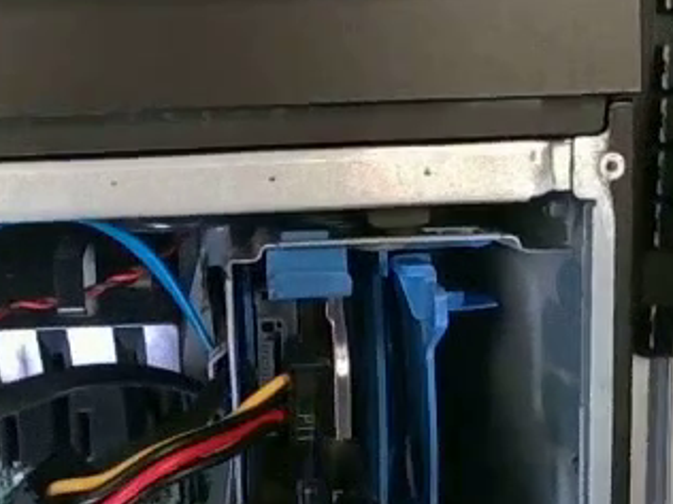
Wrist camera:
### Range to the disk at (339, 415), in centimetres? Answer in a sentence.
The camera is separated from the disk at (339, 415) by 17.9cm.

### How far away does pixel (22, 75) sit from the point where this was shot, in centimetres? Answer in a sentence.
The distance between the lens and pixel (22, 75) is 14.1cm.

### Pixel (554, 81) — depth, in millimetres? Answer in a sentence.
The camera sees pixel (554, 81) at a depth of 153mm.

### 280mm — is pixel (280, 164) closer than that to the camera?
Yes.

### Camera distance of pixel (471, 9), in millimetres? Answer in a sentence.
The estimated depth of pixel (471, 9) from the camera is 151mm.

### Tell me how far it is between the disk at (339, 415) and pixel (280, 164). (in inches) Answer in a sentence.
The straight-line distance between the disk at (339, 415) and pixel (280, 164) is 2.3in.

